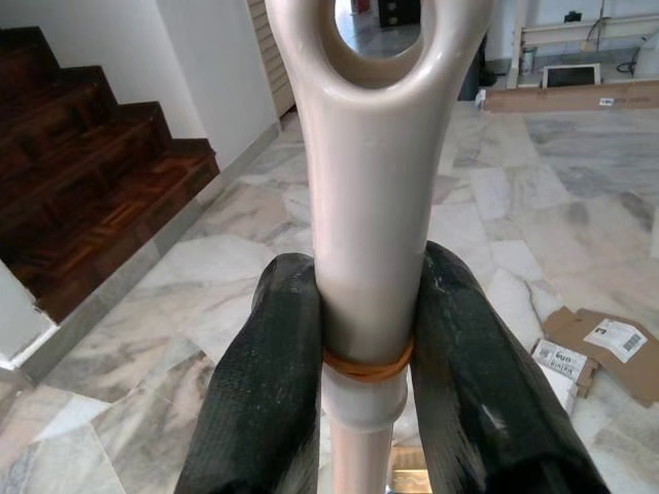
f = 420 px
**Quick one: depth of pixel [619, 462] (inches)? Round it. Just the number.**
31

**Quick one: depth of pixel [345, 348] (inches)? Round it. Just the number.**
3

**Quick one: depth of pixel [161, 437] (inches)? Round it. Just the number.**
38

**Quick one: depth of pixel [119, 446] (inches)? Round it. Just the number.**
38

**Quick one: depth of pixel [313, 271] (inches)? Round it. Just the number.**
3

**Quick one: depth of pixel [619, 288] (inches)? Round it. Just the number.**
42

